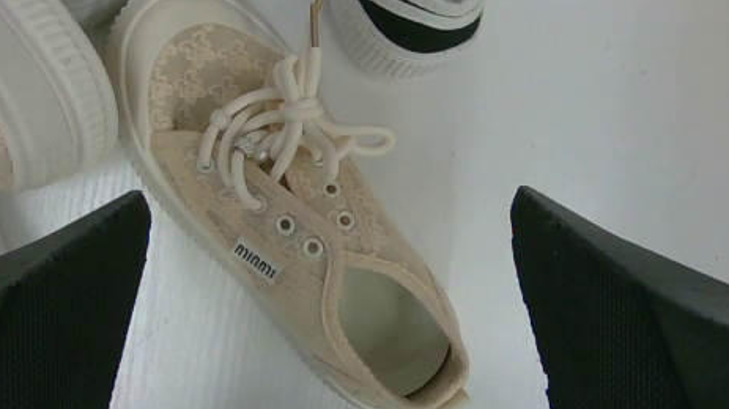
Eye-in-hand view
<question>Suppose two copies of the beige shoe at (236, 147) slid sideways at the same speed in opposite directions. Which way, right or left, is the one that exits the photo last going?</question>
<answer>right</answer>
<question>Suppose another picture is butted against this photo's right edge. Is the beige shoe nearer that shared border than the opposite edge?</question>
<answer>no</answer>
